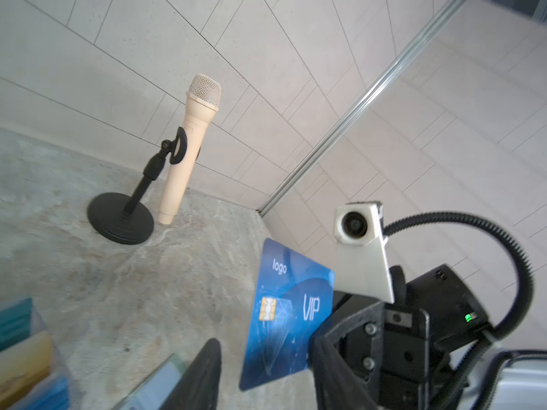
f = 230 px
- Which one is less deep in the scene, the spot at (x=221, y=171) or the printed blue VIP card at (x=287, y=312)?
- Going with the printed blue VIP card at (x=287, y=312).
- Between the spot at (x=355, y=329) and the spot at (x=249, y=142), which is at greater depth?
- The spot at (x=249, y=142) sits farther back.
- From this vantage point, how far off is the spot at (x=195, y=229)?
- That's 58.1 centimeters.
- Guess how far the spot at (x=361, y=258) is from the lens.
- That's 19.2 centimeters.
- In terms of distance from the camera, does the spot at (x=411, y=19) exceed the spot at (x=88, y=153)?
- yes
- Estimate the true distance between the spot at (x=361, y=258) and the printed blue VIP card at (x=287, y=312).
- It's about 9.9 centimeters.
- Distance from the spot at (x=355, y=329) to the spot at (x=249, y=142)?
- Around 63.8 centimeters.
